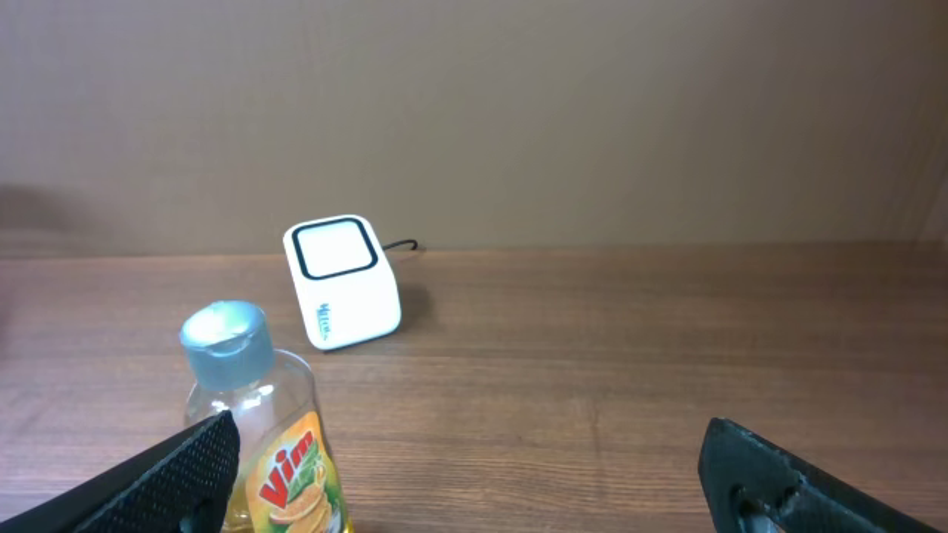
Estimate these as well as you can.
Operator: The gripper needs to line up with the bottle at <255, 378>; what side-to-side move does that take, in millimeters?
Robot: left by 85
Operator: 50 millimeters forward along the gripper axis — would that still leave it short of the bottle at <255, 378>? Yes or no?
Robot: yes
